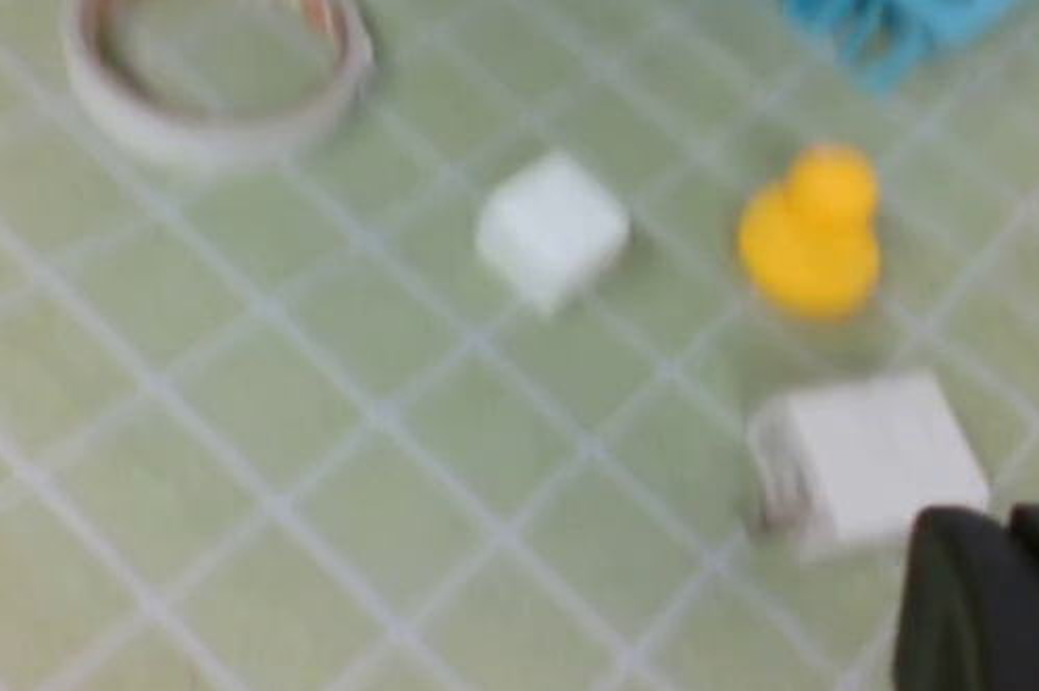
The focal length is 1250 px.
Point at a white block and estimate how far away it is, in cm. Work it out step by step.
Location: (863, 454)
Edge pixels: (761, 483), (969, 441)
Span in pixels = √((969 − 761)² + (483 − 441)²) = 212 px
Actual span ≈ 6.2 cm
Depth = focal length × actual span / span in pixels = 1250 × 6.2 / 212 = 36.6 cm
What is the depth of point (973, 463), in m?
0.37
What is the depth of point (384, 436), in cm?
36.6
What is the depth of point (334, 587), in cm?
33.8
